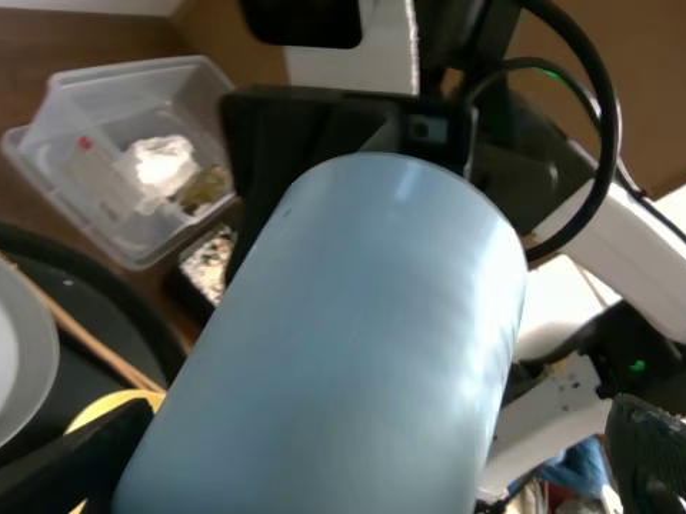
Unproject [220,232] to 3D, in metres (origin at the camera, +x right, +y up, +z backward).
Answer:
(-0.170, 0.035, -0.670)

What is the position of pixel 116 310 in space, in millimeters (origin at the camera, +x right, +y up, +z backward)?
(-226, -54, -485)

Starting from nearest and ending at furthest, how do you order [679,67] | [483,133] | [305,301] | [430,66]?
[305,301] < [430,66] < [483,133] < [679,67]

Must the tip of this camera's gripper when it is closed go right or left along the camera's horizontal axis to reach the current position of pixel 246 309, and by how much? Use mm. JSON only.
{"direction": "left", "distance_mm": 26}

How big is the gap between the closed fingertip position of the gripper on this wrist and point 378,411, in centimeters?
1.9

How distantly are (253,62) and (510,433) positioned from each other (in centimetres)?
76.9

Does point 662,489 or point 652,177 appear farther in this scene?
point 652,177

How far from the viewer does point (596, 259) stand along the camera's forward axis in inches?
11.62

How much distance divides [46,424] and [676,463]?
1.438 ft

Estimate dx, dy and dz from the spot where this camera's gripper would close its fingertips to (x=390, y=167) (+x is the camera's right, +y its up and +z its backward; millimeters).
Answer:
(3, 54, -9)

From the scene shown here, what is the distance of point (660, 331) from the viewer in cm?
33.2

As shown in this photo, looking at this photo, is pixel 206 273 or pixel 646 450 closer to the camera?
pixel 646 450

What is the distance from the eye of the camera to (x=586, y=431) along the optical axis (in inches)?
15.77

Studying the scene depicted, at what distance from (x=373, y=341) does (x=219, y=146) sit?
742mm

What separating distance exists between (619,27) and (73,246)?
876 millimetres

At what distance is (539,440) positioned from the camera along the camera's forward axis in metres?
0.416

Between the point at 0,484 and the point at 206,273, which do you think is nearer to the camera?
the point at 0,484

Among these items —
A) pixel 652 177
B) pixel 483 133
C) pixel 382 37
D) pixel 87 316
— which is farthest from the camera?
pixel 652 177

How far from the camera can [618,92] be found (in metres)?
0.784

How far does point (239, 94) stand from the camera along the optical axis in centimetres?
17.7

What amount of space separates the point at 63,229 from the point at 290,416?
19.92 inches

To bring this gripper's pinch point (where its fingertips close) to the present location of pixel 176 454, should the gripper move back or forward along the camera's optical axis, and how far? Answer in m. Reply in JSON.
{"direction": "back", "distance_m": 0.019}

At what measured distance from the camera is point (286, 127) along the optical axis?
0.159 meters

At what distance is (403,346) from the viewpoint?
0.084 metres

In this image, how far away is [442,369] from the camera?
8.6 cm

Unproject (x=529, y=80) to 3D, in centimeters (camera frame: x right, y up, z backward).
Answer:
(33.6, 31.8, -80.6)

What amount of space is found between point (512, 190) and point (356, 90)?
11.3 centimetres
